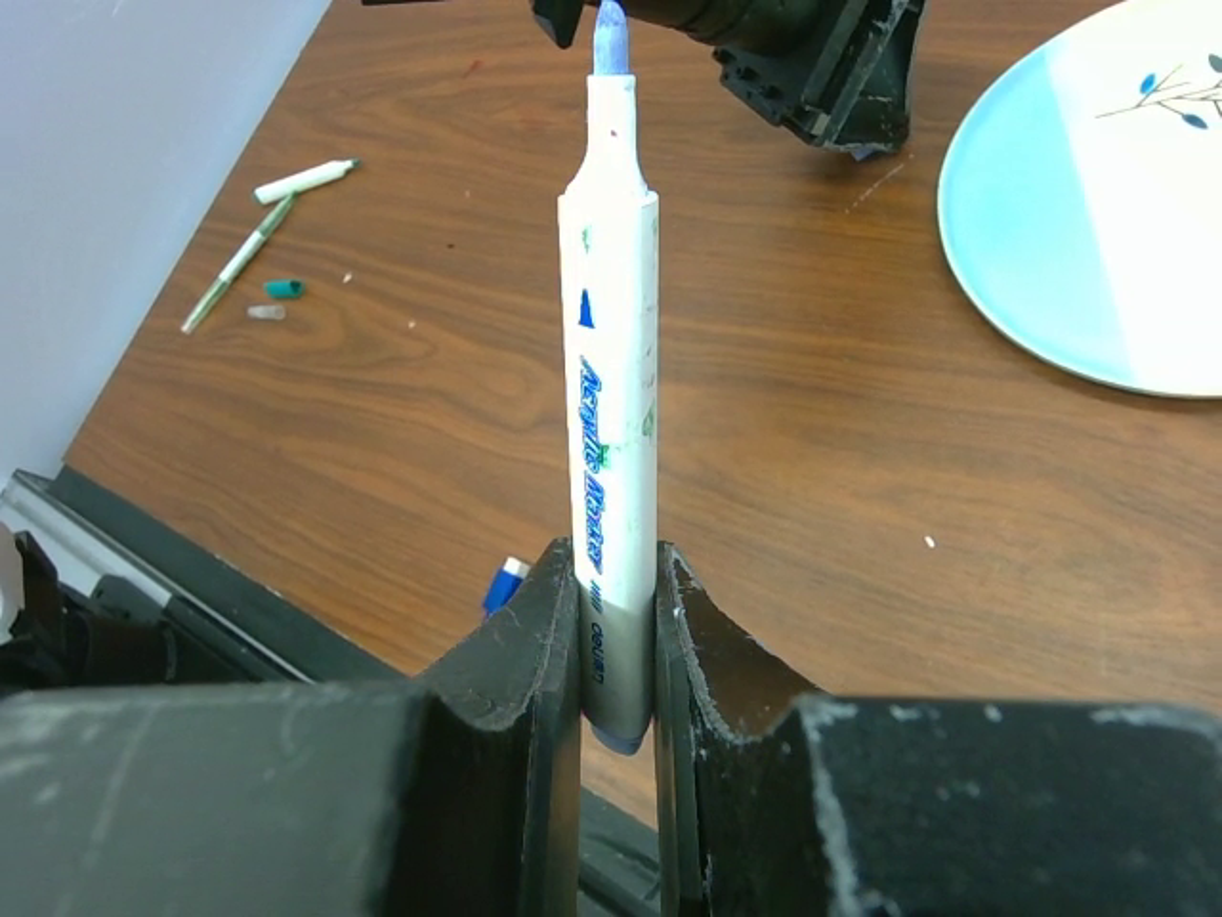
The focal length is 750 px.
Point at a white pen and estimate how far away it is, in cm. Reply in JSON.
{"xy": [608, 205], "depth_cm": 8.7}
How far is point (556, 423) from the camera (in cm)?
42.4
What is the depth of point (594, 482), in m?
0.104
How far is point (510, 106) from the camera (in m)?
0.539
